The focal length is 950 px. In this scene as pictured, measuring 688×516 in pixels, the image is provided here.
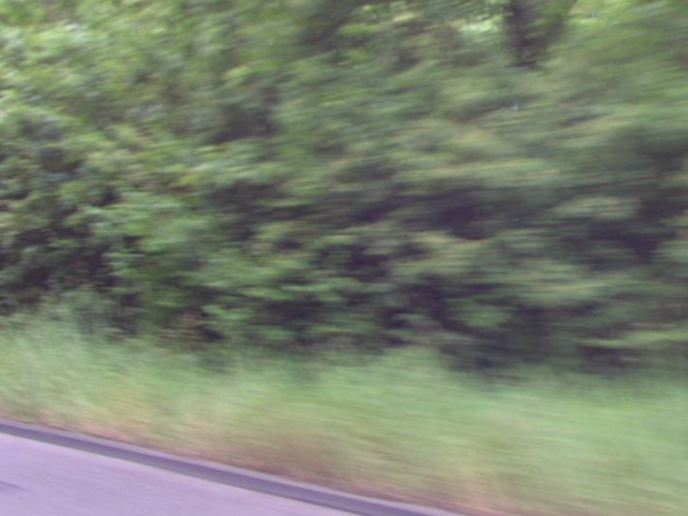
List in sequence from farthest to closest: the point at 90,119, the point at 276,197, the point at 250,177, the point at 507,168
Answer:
the point at 90,119 → the point at 276,197 → the point at 250,177 → the point at 507,168

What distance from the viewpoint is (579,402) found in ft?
22.4

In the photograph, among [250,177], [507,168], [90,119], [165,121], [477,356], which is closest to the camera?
[507,168]

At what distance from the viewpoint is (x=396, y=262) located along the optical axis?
361 inches

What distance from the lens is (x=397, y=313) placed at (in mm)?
9401

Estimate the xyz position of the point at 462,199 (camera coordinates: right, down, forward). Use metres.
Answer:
(1.06, -0.51, 8.38)

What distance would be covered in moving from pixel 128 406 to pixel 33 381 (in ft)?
5.26

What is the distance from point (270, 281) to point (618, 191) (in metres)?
3.66

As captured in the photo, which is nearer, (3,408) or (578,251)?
(578,251)

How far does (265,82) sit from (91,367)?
3.66 meters

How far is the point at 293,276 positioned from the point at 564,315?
267cm

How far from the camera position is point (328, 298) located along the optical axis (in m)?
8.95

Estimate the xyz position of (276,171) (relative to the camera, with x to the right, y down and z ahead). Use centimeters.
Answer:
(-66, -86, 1002)

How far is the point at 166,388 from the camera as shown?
29.5 ft

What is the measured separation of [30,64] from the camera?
14.8m

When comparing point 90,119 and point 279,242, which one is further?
point 90,119

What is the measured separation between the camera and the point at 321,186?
8920mm

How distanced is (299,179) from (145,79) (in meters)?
3.69

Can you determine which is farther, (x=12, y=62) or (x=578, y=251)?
(x=12, y=62)

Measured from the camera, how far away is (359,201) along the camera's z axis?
8.92m

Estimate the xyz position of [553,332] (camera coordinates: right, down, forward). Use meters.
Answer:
(1.82, 0.63, 8.08)

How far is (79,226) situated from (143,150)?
1495mm

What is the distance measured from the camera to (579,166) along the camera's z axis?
7.77 m
